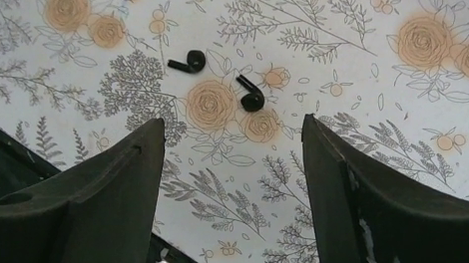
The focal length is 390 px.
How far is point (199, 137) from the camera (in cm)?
30.8
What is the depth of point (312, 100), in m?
0.304
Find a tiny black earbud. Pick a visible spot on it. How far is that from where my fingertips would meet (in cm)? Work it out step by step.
Where the fingertips would meet: pixel (233, 128), depth ≈ 14.9 cm
Tiny black earbud: pixel (195, 59), depth ≈ 30.5 cm
Ahead = object depth - fingertip depth = 30.5 - 14.9 = 15.6 cm
Right of the fingertips ≈ -3.1 cm
Down from the fingertips ≈ -3.4 cm
Straight-line distance = √(ahead² + right² + down²) = √(15.6² + (-3.1)² + (-3.4)²) = 16.3 cm
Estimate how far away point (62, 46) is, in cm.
32.5
